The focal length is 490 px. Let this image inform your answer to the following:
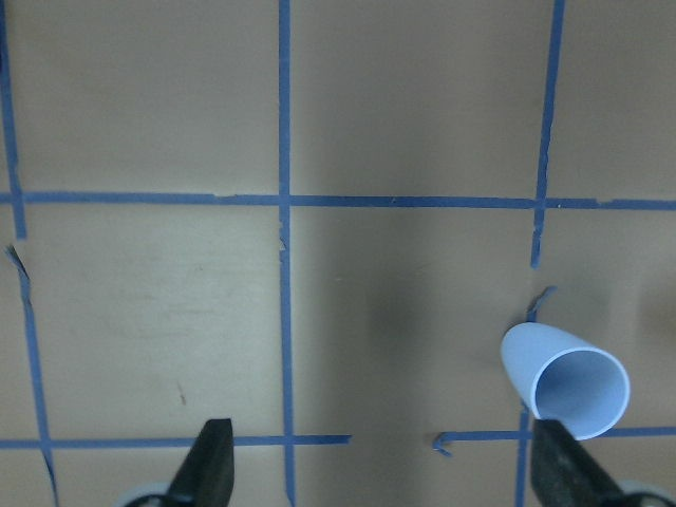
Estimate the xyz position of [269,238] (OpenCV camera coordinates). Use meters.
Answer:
(-0.070, -0.014, 0.467)

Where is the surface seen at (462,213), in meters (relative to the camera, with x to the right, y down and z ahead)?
(0.115, -0.037, 0.471)

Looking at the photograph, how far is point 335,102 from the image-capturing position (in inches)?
17.76

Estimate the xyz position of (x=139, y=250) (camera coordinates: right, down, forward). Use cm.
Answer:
(-19.2, -0.2, 46.3)

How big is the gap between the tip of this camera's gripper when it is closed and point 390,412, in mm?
354

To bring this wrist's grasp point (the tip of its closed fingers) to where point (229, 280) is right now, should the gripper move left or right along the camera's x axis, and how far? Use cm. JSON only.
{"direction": "left", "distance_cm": 12.1}

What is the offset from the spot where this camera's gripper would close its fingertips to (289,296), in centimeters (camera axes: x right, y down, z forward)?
(-6.3, -1.6, 31.5)

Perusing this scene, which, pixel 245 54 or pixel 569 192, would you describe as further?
pixel 569 192

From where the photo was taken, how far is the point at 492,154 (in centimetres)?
46.4

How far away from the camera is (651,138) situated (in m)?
0.467

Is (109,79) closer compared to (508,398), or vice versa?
(109,79)

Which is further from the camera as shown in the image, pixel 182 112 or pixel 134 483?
pixel 134 483

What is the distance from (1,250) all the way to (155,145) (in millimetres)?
177

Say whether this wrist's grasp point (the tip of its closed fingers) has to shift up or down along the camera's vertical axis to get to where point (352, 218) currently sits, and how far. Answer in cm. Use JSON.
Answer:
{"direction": "up", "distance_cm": 9.2}

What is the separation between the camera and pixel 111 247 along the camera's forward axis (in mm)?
461

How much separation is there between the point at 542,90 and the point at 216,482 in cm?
45.0

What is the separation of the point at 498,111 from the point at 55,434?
53.5cm

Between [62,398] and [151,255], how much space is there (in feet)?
0.562

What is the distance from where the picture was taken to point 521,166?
46.6 cm

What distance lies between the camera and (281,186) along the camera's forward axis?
18.11 inches

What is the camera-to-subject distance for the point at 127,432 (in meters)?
0.488

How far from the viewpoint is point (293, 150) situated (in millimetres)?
456

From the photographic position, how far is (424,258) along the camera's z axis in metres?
0.476

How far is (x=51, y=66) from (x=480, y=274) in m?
0.441

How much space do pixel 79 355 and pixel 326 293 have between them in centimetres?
24.8
